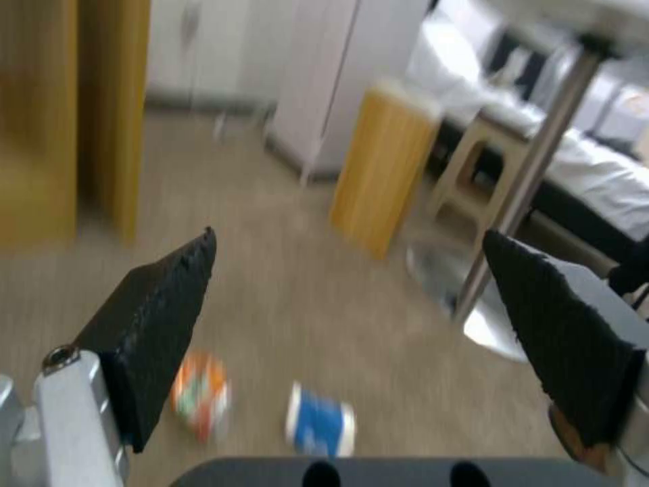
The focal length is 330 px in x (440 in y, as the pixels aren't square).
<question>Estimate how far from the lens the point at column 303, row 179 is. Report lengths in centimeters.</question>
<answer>It's about 140.5 cm away.</answer>
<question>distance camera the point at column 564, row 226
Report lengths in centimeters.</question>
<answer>The camera is 180.6 cm from the point at column 564, row 226.</answer>
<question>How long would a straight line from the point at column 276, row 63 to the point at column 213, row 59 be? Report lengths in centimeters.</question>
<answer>About 38.4 cm apart.</answer>
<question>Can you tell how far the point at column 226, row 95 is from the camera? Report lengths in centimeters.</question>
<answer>Approximately 162.4 cm.</answer>
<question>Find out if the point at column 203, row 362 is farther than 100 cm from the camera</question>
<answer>no</answer>
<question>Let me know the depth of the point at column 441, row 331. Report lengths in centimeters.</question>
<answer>Roughly 99.9 cm from the viewpoint.</answer>
